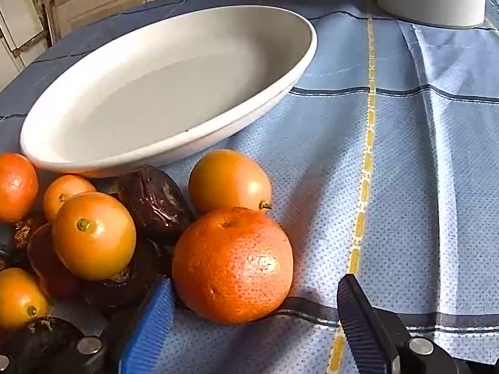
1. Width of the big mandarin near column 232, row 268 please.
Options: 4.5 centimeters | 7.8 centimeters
4.5 centimeters
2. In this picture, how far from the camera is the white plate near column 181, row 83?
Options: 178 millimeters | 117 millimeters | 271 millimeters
271 millimeters
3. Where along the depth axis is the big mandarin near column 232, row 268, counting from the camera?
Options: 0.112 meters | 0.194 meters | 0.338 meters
0.112 meters
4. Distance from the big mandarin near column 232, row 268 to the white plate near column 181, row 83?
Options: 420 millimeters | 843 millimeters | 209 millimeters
209 millimeters
